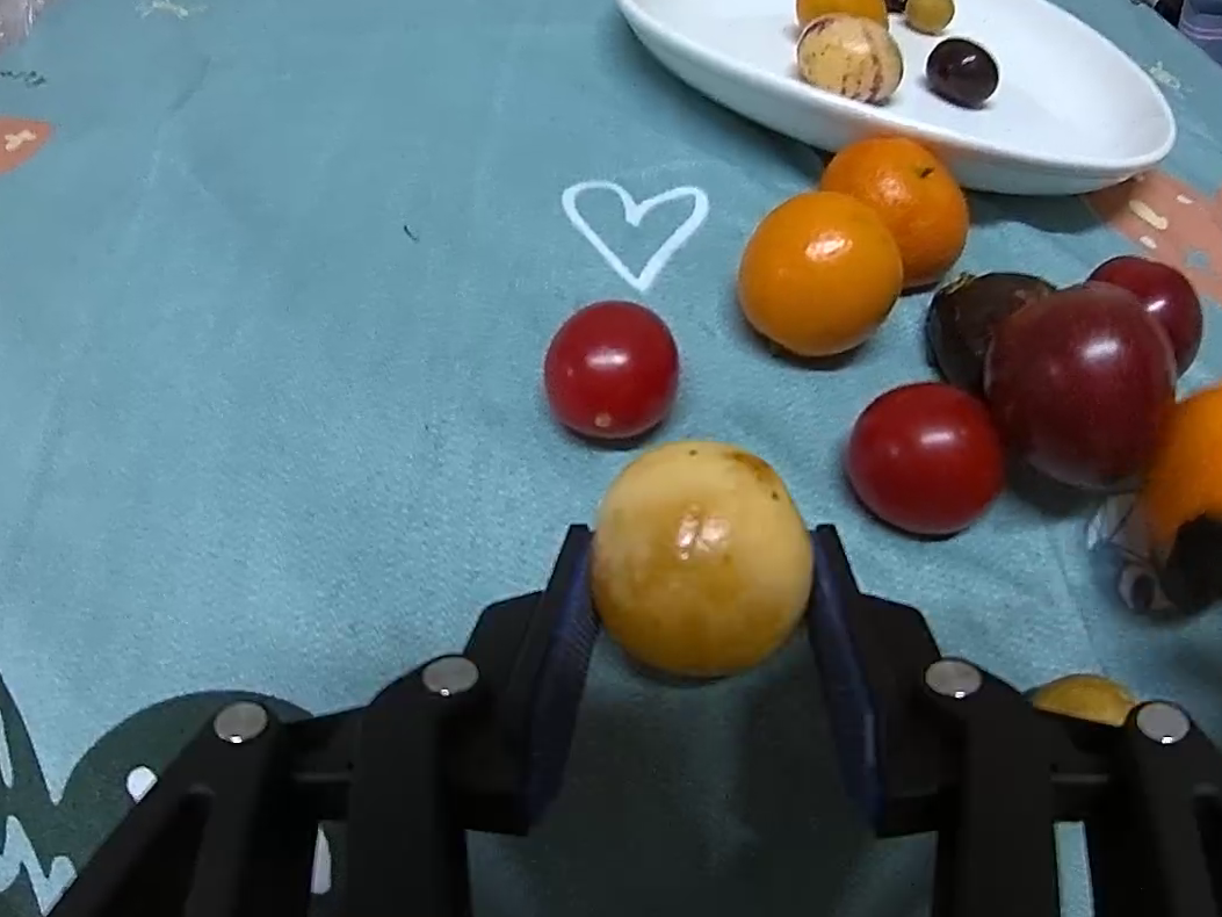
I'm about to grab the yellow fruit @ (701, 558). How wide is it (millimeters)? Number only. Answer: 34
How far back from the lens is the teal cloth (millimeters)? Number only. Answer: 140
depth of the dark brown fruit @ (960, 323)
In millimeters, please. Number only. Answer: 166
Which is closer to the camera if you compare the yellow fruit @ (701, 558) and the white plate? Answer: yellow fruit
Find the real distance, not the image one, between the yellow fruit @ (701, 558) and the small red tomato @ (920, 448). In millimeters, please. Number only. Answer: 57
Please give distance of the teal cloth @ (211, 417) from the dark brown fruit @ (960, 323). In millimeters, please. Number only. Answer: 182
